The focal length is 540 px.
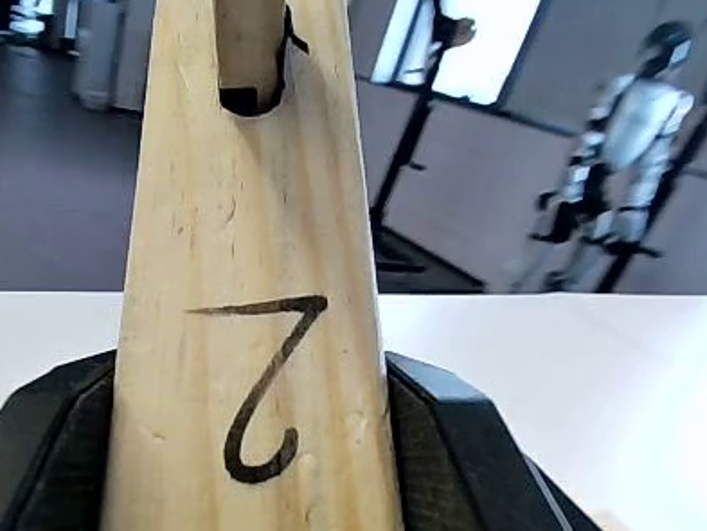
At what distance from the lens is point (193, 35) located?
4.30 inches

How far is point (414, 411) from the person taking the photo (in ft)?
0.25

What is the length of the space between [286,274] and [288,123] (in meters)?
0.03

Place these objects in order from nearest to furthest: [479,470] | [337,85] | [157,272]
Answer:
[479,470], [157,272], [337,85]

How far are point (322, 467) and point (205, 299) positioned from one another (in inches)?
1.20

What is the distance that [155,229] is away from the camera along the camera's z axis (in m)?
0.09

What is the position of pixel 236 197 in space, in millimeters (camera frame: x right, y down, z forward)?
(-20, -12, 91)

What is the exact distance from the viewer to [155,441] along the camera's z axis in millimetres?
70

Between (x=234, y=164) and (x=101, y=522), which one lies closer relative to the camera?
(x=101, y=522)

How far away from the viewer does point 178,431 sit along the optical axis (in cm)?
7.1

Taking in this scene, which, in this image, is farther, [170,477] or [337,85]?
[337,85]

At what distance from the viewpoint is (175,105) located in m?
0.10

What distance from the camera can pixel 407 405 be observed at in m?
0.08

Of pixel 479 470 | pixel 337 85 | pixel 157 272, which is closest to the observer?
pixel 479 470

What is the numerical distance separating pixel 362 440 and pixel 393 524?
11 mm

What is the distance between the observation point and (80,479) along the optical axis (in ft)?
0.20

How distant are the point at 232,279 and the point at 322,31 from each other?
6.0cm

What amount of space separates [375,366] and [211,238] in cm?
3.3

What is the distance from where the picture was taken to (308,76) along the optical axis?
0.352 feet

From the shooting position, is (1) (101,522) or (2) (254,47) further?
(2) (254,47)

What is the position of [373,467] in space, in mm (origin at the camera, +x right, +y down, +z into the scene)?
(3, 27, 73)

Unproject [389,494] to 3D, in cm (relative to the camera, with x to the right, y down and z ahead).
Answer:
(0.5, 3.1, 7.3)

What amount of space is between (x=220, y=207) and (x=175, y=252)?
11 mm
